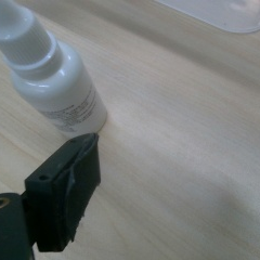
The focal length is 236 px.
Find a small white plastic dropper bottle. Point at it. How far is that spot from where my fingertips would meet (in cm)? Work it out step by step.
Where the fingertips would meet: at (181, 143), depth ≈ 11.2 cm
Small white plastic dropper bottle: at (50, 81), depth ≈ 8.9 cm
Forward = object depth - fingertip depth = 8.9 - 11.2 = -2.3 cm
Right of the fingertips ≈ -5.2 cm
Down from the fingertips ≈ -2.5 cm
Distance = √(forward² + right² + down²) = √((-2.3)² + (-5.2)² + (-2.5)²) = 6.2 cm
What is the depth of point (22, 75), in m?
0.09
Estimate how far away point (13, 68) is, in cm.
8.3
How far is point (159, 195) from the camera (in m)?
0.13
